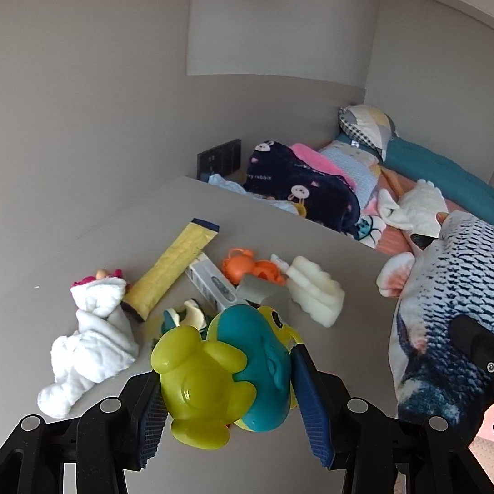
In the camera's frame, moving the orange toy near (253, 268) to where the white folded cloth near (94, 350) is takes 146mm to the left, 79mm down and 118mm back.
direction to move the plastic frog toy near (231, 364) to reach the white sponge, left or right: right
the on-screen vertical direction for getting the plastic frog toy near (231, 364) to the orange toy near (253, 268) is up
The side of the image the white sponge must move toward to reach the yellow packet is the left.
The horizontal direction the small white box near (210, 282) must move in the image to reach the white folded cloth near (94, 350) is left.
